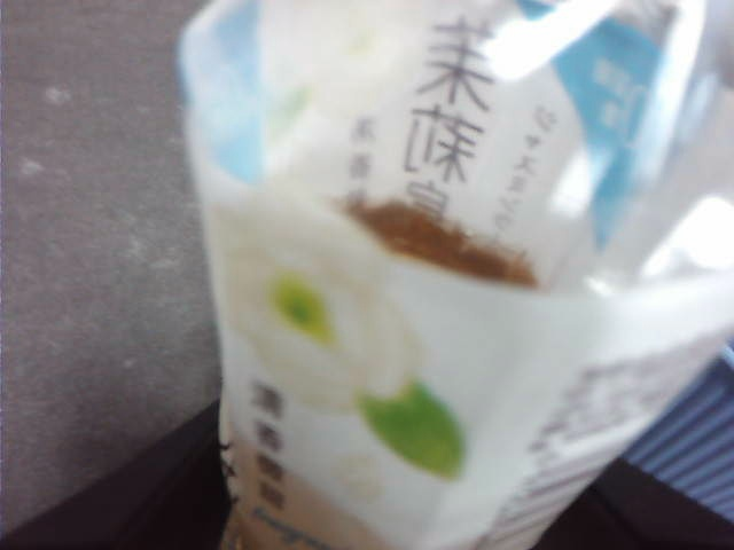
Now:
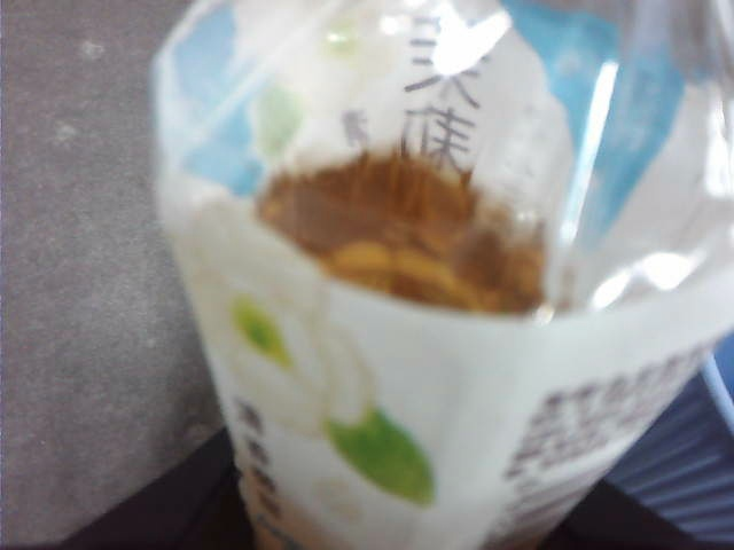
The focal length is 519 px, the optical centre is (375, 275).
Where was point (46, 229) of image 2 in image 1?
[12, 257]
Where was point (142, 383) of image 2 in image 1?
[121, 403]
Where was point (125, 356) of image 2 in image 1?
[101, 378]
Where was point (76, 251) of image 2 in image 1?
[45, 277]
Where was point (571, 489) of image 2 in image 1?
on the gripper
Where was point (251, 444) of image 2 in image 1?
on the gripper
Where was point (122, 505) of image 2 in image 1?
on the gripper
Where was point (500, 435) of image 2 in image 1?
on the gripper
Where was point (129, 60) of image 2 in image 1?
[95, 106]
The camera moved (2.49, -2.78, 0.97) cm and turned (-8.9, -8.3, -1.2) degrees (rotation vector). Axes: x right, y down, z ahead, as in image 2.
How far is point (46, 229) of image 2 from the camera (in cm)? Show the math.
In image 1: (12, 257)
Lens distortion: small
With the camera's turn undone = (12, 257) rotated by (8.9, 8.3, 1.2) degrees = (110, 174)
Disparity in x = 110 - 46 = 64 px
Pixels from centre = 110 - 375 = -265 px
Depth = (focal length × move right - pixels from centre × move ahead) / disparity = (519 × 2.49 - (-265) × 0.97) / 64 = (1292.31 - (-257.05)) / 64 = 1549.36 / 64 = 24.2 cm
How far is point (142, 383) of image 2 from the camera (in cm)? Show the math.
In image 1: (121, 403)
Lens distortion: small
With the camera's turn undone = (121, 403) rotated by (8.9, 8.3, 1.2) degrees = (212, 311)
Disparity in y = 311 - 383 = -72 px
Pixels from centre = 311 - 275 = 36 px
Depth = (focal length × move down - pixels from centre × move ahead) / disparity = (519 × (-2.78) - 36 × 0.97) / (-72) = (-1442.82 - 34.92) / (-72) = -1477.74 / (-72) = 20.5 cm
